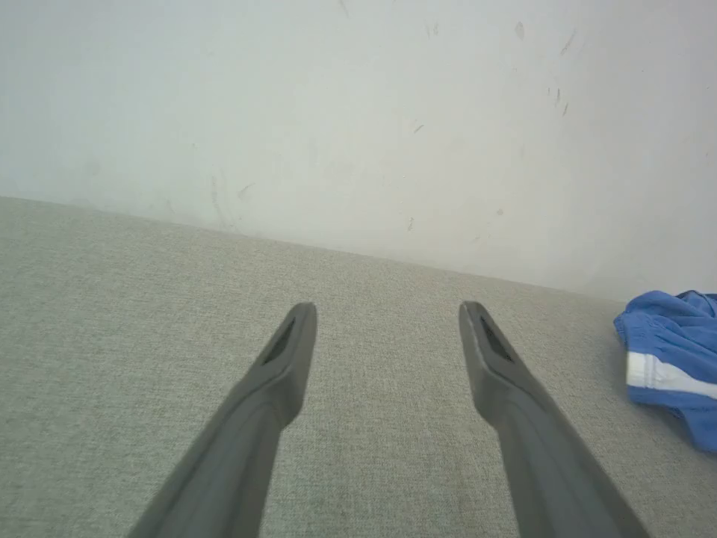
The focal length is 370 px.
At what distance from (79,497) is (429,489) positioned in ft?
0.484

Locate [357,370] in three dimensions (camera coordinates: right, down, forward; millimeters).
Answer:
(-1, 64, 236)

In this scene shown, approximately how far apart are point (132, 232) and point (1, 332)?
0.144 metres

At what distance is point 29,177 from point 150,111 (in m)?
0.183

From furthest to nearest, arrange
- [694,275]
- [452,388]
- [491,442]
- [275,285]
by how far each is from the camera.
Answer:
1. [694,275]
2. [275,285]
3. [452,388]
4. [491,442]

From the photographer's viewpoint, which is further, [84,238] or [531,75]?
[531,75]

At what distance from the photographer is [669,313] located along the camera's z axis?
0.301 m

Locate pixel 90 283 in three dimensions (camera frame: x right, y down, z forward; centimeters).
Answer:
(-17.8, 1.0, 26.5)

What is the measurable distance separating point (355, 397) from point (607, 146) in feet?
1.618

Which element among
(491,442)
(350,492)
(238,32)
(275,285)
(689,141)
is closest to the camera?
(350,492)

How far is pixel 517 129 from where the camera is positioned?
0.459m

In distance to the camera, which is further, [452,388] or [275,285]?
[275,285]

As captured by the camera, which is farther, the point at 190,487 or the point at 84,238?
the point at 84,238

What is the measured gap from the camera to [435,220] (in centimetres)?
53.0

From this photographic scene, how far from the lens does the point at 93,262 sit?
288 mm

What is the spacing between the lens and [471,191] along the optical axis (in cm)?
50.6

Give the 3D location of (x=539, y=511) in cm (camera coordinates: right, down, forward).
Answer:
(2.9, 3.9, 5.7)

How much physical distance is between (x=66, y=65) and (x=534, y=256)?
646mm

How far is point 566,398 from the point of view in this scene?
25.2cm

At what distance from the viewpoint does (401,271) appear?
1.250ft

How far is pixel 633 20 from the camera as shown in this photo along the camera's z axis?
39.0cm

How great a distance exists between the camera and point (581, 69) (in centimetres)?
41.9

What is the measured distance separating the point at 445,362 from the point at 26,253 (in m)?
0.309
